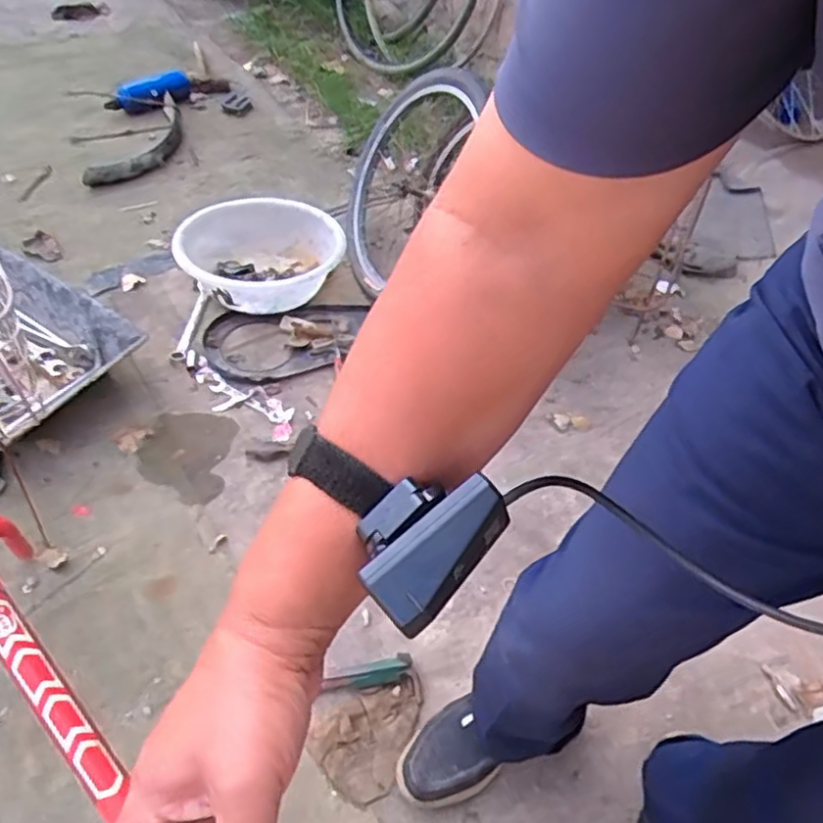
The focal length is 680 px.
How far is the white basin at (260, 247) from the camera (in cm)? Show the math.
Edges: (171, 253), (345, 253)
True span ≈ 36.6 cm
Span in pixels = 345 - 171 = 174 px
Distance from the camera = focal length * true span / span in pixels = 680 * 36.6 / 174 = 143.0 cm
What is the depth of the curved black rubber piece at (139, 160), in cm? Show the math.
Edges: (84, 185), (174, 101)
True span ≈ 31.0 cm
Span in pixels = sqrt((174 - 84)^2 + (185 - 101)^2) = 123 px
Distance from the camera = focal length * true span / span in pixels = 680 * 31.0 / 123 = 171.4 cm
